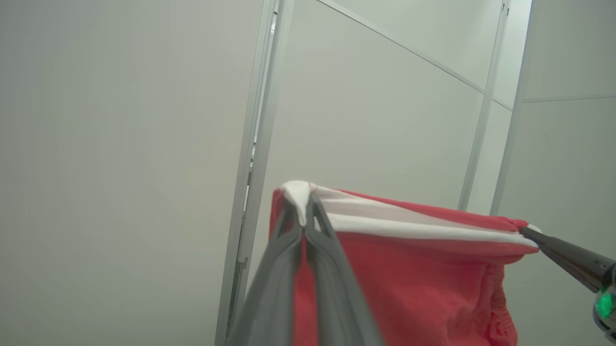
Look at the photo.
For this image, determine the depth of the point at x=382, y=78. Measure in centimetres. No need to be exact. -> 79 cm
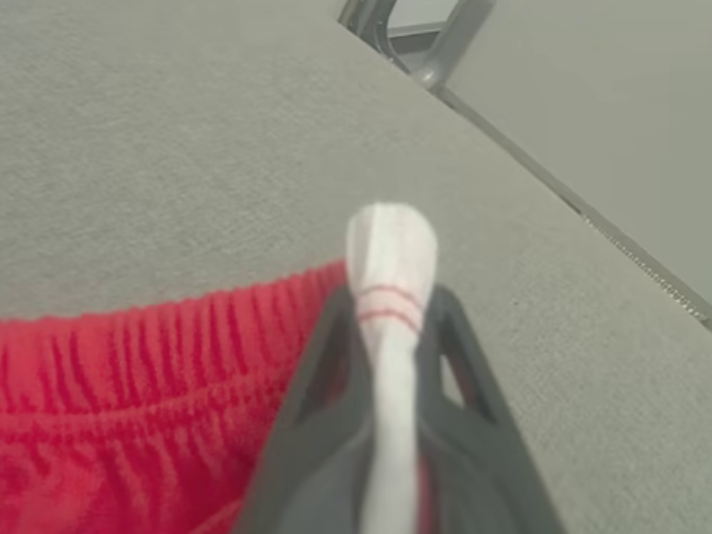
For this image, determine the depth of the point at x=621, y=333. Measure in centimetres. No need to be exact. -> 38 cm
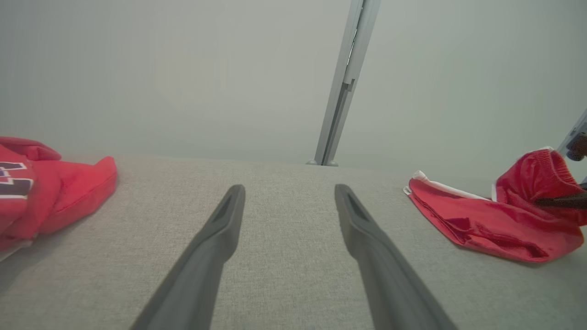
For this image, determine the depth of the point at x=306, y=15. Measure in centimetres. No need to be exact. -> 53 cm
